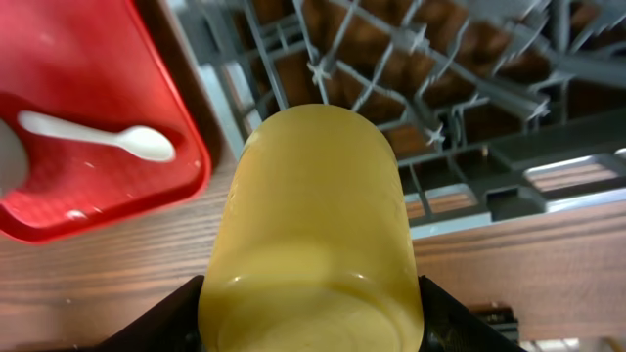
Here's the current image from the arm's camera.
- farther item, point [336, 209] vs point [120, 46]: point [120, 46]
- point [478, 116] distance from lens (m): 0.257
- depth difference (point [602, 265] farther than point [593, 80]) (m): 0.080
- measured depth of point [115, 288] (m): 0.413
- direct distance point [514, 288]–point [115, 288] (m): 0.480
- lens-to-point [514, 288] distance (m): 0.334
